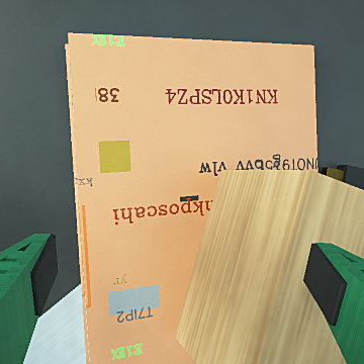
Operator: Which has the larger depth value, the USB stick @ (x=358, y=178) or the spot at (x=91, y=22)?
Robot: The USB stick @ (x=358, y=178).
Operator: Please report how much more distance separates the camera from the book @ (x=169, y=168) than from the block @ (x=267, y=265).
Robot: 0.040 metres.
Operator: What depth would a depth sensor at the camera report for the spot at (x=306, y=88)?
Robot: 0.196 metres.
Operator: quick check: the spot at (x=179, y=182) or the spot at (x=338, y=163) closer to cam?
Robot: The spot at (x=179, y=182).
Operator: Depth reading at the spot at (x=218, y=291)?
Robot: 0.150 metres.
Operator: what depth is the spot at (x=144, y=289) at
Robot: 0.166 metres.
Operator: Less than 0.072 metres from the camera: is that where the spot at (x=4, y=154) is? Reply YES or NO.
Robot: NO.
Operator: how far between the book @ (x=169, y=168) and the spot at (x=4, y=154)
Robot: 0.074 metres.
